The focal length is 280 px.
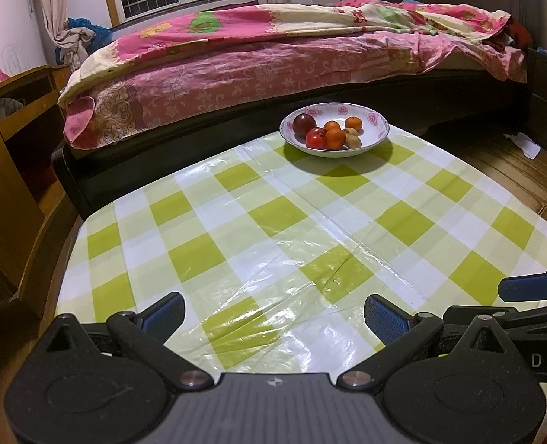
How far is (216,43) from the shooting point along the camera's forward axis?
16.41 inches

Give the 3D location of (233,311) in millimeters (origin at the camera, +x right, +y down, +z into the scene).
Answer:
(-38, 84, 249)

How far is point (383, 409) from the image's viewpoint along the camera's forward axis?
0.154 feet

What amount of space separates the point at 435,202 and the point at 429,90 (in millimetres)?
498

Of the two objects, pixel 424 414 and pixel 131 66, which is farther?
pixel 131 66

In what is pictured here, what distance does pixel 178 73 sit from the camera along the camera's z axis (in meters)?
0.406

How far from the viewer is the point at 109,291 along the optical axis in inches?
10.91

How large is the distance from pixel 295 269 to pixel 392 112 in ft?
1.728

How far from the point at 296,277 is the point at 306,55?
0.422 meters

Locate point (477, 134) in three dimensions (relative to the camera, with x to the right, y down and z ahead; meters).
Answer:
(0.936, -0.411, 0.975)

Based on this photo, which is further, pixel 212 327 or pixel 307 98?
pixel 307 98

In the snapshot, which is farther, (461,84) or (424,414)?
(461,84)

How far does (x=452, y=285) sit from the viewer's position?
22.8 centimetres

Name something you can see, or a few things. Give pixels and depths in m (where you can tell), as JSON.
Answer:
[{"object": "dark plum", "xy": [304, 123], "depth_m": 0.440}, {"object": "bed", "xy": [272, 59], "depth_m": 0.445}, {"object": "white floral bowl", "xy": [378, 131]}, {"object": "wooden cabinet", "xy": [8, 151]}]

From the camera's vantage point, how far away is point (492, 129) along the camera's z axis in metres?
1.000

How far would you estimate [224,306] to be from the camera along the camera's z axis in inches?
10.02

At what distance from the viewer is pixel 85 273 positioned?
0.992 feet

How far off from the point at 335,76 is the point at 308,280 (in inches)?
17.02
